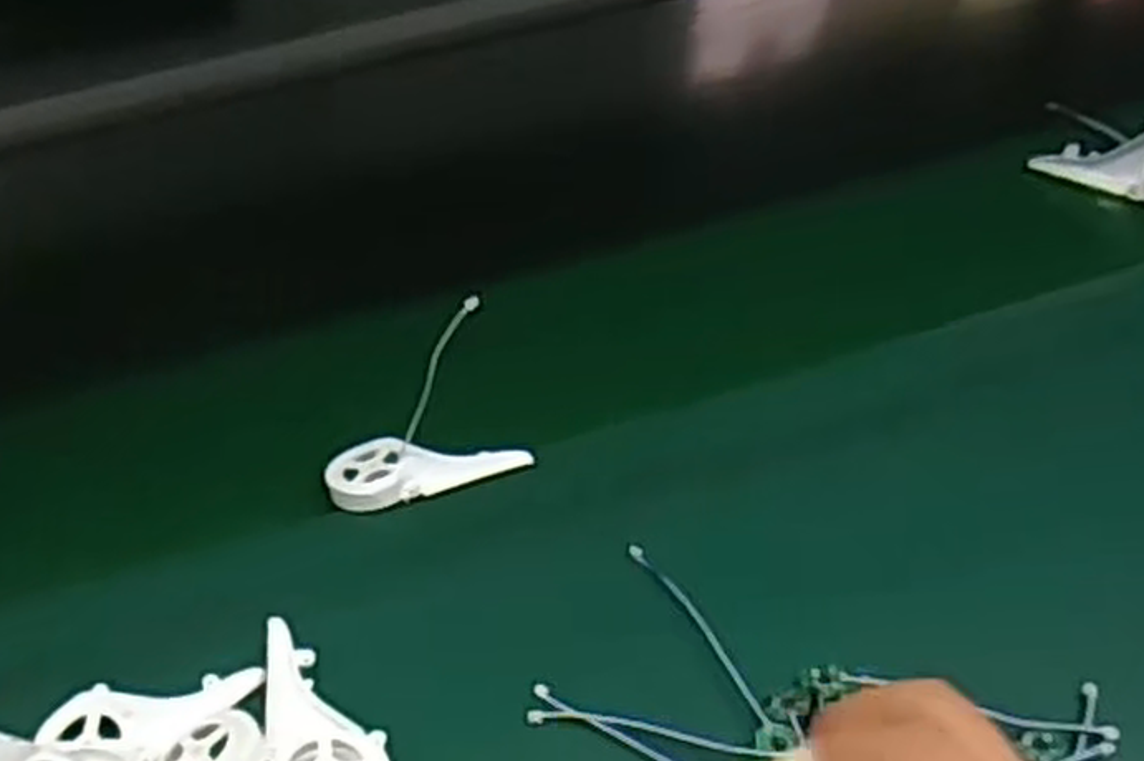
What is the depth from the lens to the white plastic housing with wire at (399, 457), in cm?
55.2
